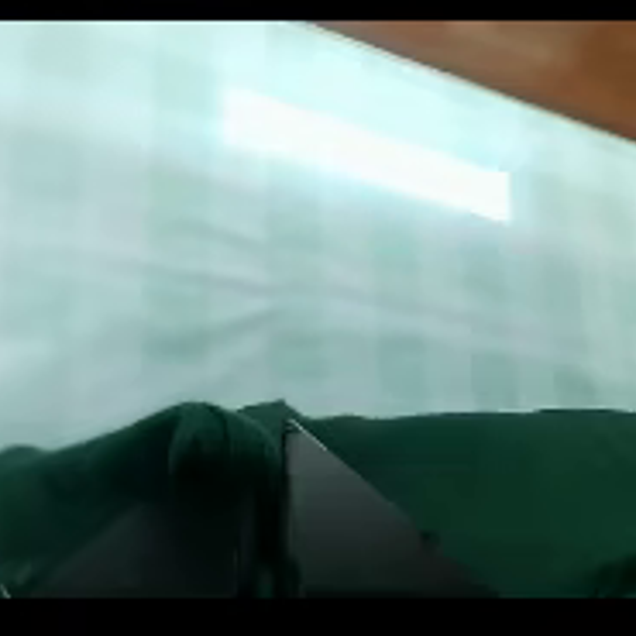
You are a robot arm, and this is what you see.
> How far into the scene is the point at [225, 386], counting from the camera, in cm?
47.0
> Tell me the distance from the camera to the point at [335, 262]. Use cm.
54.3
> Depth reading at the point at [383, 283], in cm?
55.8
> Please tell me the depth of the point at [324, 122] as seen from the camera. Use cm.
57.9
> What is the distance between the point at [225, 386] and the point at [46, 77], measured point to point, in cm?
20.9
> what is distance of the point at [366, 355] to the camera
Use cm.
53.0
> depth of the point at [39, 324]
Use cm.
42.7
